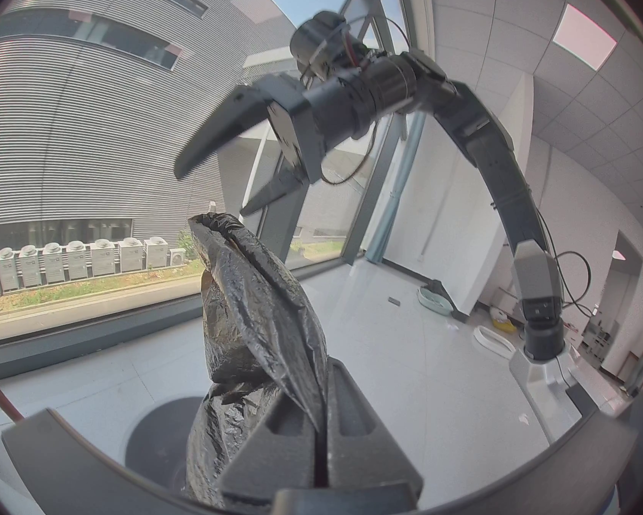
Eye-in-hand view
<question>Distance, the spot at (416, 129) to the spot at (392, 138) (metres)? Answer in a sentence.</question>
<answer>The spot at (392, 138) lies at a distance from the spot at (416, 129) of about 0.78 metres.</answer>
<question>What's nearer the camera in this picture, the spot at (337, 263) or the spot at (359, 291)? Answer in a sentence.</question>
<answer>Of the spot at (337, 263) and the spot at (359, 291), nearest the camera position is the spot at (359, 291).</answer>
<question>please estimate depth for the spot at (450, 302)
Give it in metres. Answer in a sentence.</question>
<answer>The spot at (450, 302) appears at a camera distance of 1.98 metres.</answer>
